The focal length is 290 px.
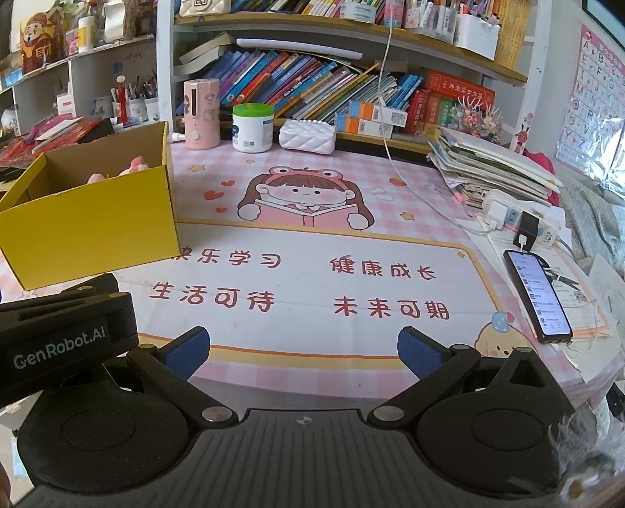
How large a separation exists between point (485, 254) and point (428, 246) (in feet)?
0.350

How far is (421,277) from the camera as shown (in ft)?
1.122

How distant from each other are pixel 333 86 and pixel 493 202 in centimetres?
47.4

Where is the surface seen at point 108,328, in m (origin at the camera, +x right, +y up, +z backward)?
(-0.064, -0.023, -0.080)

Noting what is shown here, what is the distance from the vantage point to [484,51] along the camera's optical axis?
453 millimetres

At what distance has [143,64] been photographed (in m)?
0.760

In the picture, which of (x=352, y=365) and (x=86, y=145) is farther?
(x=86, y=145)

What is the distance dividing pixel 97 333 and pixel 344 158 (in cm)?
62.6

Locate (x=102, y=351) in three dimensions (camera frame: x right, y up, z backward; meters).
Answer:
(-0.066, -0.030, -0.076)

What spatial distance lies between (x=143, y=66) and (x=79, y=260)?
0.912 m

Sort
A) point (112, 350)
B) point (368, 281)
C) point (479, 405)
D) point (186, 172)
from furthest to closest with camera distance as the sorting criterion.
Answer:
point (186, 172) → point (368, 281) → point (112, 350) → point (479, 405)

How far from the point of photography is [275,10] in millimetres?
503

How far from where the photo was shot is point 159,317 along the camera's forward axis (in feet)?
0.856

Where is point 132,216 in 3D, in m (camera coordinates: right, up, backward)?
(-0.180, 0.046, -0.269)

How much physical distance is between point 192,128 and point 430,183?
0.538m

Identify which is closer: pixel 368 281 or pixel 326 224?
pixel 368 281

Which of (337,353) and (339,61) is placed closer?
(337,353)

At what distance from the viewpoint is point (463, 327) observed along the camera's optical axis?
0.284 metres

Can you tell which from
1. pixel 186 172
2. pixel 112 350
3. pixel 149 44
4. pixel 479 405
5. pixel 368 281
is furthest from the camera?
pixel 149 44

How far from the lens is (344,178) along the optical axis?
1.771 ft

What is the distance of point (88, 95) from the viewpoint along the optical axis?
2.216ft

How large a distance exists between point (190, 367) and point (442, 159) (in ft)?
1.856

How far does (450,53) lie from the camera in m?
0.522
